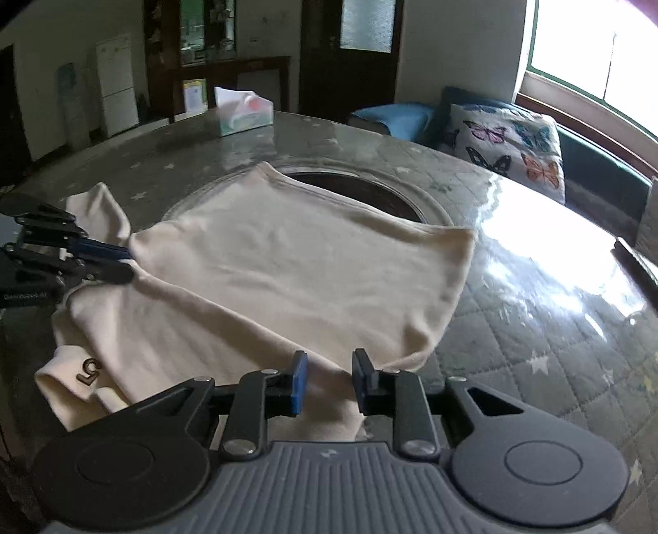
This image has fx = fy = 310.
Question: Which one is closer to the lens, pixel (538, 198) or pixel (529, 372), in this image?
Answer: Pixel (529, 372)

Question: In this picture, how far from the camera is pixel (135, 111)?
Answer: Approximately 3071 mm

Question: How much distance separates the camera from pixel (238, 176)?
Answer: Approximately 390 mm

Question: how far apart pixel (360, 303) and pixel (238, 176)
Answer: Approximately 273 mm

Question: Taking depth into account, what's the distance between pixel (538, 198) and pixel (404, 432)?
Answer: Approximately 534 mm

